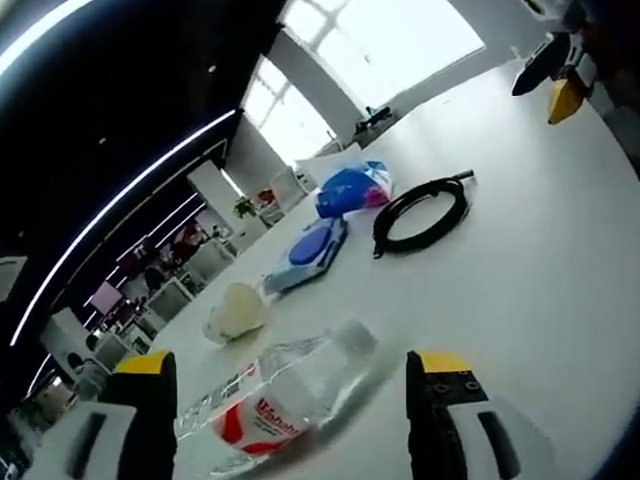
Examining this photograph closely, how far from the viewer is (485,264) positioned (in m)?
0.156

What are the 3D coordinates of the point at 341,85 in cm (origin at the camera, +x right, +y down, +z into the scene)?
(33.4, -202.5, 271.3)

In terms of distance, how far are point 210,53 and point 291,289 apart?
3.896 m

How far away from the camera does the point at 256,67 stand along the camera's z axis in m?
3.588

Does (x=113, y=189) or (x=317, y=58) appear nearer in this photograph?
(x=317, y=58)

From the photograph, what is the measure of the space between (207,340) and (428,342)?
1.387 feet

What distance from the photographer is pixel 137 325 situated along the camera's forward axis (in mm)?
3198

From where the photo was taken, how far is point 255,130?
500.5cm

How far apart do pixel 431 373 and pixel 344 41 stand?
3.169m

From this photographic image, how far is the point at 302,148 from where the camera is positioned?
14.655 feet

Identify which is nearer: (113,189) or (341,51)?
(341,51)

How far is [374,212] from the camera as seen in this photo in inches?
16.02

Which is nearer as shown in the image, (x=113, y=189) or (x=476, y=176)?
(x=476, y=176)

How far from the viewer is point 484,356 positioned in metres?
0.103

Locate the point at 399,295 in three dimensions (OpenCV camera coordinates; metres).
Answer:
(0.071, 0.048, 0.202)

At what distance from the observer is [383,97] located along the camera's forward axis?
2.442 metres

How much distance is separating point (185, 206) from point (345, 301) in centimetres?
605.7
